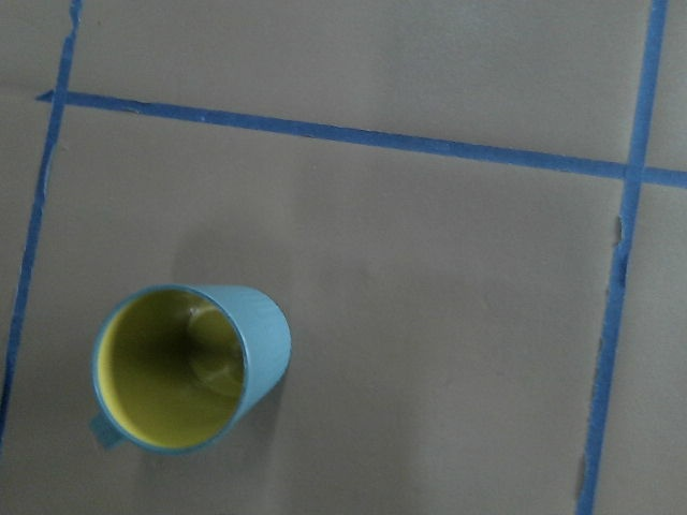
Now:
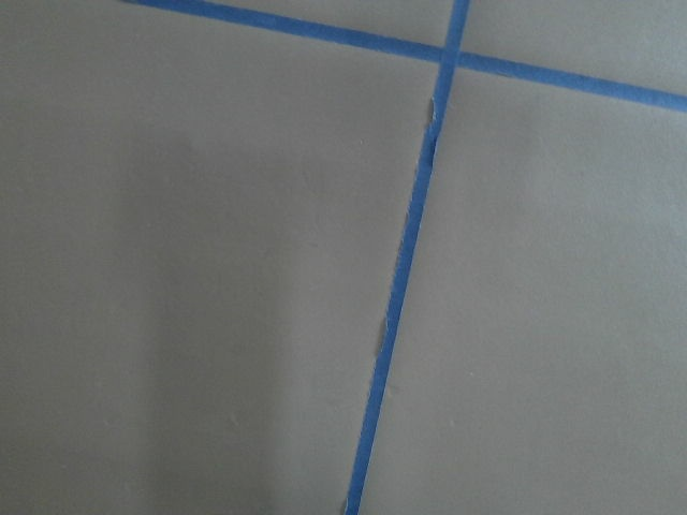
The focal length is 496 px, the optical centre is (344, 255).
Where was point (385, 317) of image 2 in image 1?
[583, 453]
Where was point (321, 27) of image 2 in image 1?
[497, 151]
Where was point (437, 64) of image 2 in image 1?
[621, 181]
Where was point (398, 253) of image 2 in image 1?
[594, 381]
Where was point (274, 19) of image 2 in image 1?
[448, 146]
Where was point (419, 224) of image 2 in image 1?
[615, 349]
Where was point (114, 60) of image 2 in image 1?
[289, 193]
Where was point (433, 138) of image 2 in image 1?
[623, 257]
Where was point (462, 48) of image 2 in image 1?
[647, 164]
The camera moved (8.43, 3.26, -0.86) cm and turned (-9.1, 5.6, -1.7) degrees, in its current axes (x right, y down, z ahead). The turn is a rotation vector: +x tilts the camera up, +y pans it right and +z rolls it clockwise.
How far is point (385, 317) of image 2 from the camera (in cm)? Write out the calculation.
In image 1: (583, 453)
Lens distortion: small
Without the rotation = (583, 453) rotated by (9.1, -5.6, 1.7) degrees = (512, 366)
Disparity in x = 512 - 385 = 127 px
Pixels from centre = 512 - 344 = 168 px
Depth = (focal length * move right - pixels from centre * move ahead) / disparity = (496 * 8.43 - 168 * (-0.86)) / 127 = (4181.28 - (-144.48)) / 127 = 4325.76 / 127 = 34.1 cm
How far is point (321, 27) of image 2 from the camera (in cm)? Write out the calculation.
In image 1: (497, 151)
Lens distortion: small
Without the rotation = (497, 151) rotated by (9.1, -5.6, 1.7) degrees = (455, 73)
Disparity in x = 455 - 321 = 134 px
Pixels from centre = 455 - 344 = 111 px
Depth = (focal length * move right - pixels from centre * move ahead) / disparity = (496 * 8.43 - 111 * (-0.86)) / 134 = (4181.28 - (-95.46)) / 134 = 4276.74 / 134 = 31.9 cm
